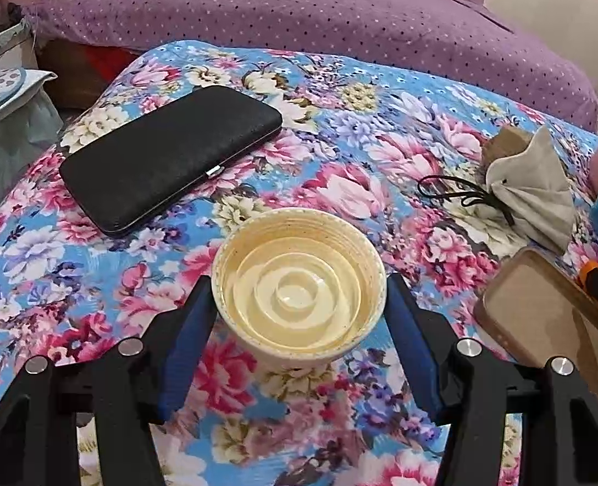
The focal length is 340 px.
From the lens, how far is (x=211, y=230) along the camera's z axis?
178 mm

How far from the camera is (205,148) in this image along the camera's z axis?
8.03 inches

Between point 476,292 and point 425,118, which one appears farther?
point 425,118

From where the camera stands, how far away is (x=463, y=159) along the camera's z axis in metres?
0.250

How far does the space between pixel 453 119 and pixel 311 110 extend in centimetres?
13.9

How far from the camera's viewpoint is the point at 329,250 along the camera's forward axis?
0.129 metres

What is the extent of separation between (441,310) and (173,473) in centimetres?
14.3

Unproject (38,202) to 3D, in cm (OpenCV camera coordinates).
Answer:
(-16.8, -2.0, 17.1)

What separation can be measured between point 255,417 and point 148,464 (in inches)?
3.21

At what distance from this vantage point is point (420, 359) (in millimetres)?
81

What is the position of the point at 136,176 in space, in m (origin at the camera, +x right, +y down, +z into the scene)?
(-0.096, -0.037, 0.181)

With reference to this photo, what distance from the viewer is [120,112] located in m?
0.237

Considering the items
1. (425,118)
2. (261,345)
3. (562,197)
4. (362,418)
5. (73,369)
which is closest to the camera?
(73,369)

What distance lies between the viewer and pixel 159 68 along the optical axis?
294mm

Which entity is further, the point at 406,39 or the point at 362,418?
the point at 406,39

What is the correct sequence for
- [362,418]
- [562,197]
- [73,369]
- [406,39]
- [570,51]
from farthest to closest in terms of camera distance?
1. [570,51]
2. [406,39]
3. [562,197]
4. [362,418]
5. [73,369]

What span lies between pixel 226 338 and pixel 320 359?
55 millimetres

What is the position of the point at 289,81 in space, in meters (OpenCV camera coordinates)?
(-0.009, -0.150, 0.292)

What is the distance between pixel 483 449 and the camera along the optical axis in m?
0.047

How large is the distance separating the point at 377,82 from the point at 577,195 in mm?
231

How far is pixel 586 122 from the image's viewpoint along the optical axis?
0.739m

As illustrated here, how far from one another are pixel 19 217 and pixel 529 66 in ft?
3.616

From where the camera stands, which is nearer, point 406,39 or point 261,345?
point 261,345
